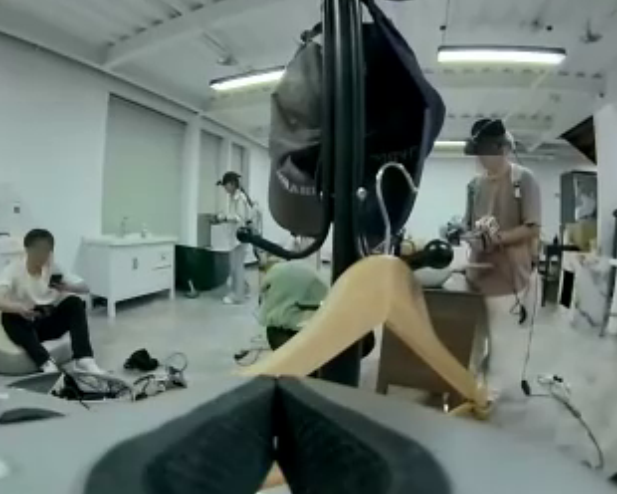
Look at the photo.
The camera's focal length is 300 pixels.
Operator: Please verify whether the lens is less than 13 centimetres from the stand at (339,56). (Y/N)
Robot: N
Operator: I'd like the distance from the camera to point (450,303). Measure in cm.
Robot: 146.6 centimetres
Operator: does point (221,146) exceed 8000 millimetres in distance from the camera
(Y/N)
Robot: N
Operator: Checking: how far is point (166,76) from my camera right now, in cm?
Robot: 327.0 centimetres
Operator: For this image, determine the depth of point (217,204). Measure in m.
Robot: 4.788 metres
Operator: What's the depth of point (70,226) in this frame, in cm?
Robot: 263.0 centimetres
